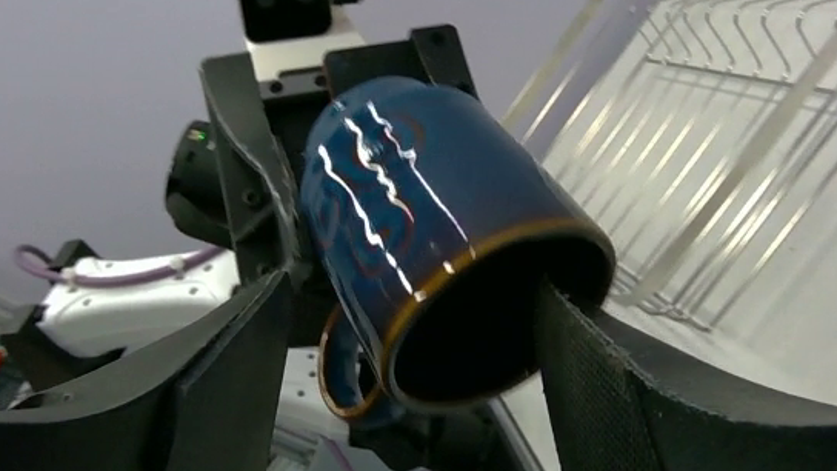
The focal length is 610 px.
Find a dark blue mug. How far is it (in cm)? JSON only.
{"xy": [437, 222], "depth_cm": 12.1}
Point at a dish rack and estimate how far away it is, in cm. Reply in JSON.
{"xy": [711, 106], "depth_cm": 55.4}
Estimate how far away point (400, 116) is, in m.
0.146
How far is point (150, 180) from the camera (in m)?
0.712
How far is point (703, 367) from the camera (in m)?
0.088
